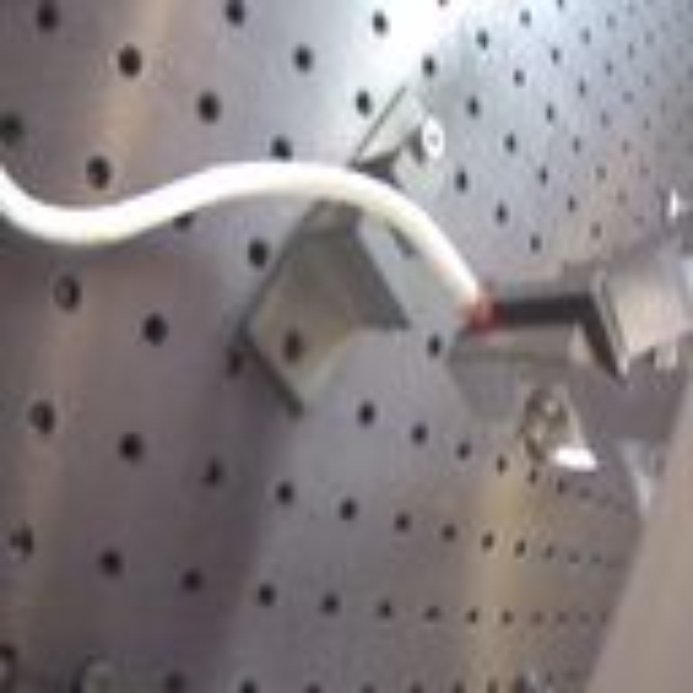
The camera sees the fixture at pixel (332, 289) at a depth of 176 millimeters.
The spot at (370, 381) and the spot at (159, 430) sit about 73 millimeters from each other.
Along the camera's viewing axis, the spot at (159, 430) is 148 millimeters out.
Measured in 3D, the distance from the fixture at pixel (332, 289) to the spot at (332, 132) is 39 millimeters.
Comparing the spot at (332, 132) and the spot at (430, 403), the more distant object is the spot at (430, 403).
